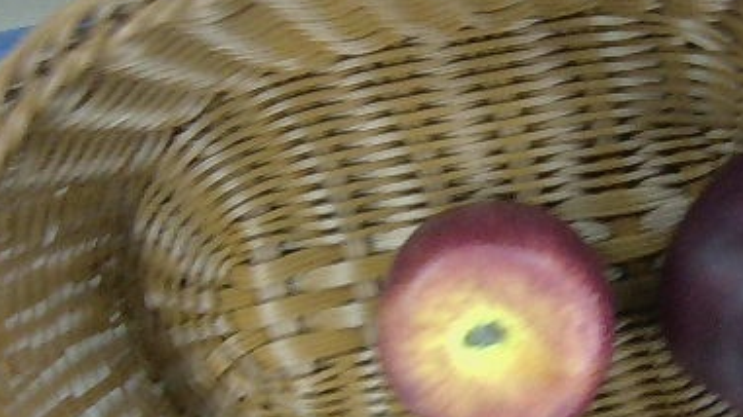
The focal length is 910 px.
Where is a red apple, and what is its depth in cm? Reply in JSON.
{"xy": [496, 314], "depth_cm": 25.3}
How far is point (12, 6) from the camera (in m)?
0.319
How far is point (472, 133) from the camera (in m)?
0.310
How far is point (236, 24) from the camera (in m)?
0.267
